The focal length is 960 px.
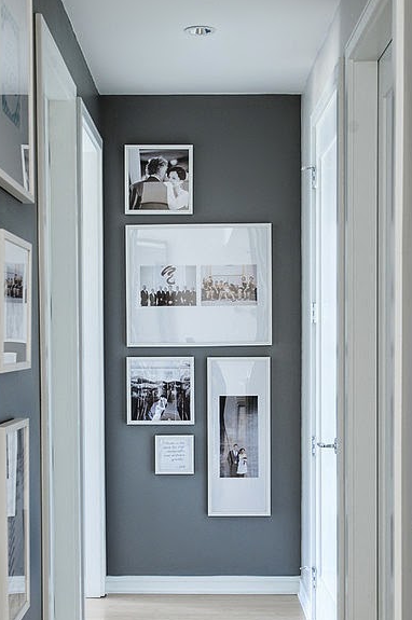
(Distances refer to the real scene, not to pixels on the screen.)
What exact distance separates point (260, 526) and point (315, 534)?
2.13ft

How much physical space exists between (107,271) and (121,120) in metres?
0.79

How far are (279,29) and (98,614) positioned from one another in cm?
286

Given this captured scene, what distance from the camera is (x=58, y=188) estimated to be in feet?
12.7

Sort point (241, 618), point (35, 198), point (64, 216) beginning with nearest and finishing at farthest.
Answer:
point (35, 198), point (64, 216), point (241, 618)

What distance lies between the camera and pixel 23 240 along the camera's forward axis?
268 cm

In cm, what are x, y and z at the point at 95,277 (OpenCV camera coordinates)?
(-57, -17, 495)

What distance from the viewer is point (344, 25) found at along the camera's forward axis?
3.59 m

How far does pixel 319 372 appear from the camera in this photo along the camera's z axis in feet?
14.4

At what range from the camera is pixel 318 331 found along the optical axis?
4.44 meters

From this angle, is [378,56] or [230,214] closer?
[378,56]

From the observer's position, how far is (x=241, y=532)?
16.6ft

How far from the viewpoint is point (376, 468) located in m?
3.36

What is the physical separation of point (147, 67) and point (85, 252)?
98 centimetres

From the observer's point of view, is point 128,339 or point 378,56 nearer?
point 378,56

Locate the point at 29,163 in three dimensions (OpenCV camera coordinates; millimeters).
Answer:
(-515, -426, 2819)

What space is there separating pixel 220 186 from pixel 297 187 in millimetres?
405

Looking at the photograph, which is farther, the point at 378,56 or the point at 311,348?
the point at 311,348

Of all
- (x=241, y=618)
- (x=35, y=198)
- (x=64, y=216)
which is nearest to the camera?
(x=35, y=198)

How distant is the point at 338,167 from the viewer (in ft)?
11.9

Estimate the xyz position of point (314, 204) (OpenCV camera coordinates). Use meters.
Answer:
(0.51, -0.50, 4.60)

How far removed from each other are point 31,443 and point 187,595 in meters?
2.38

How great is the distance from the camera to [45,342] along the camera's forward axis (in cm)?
313
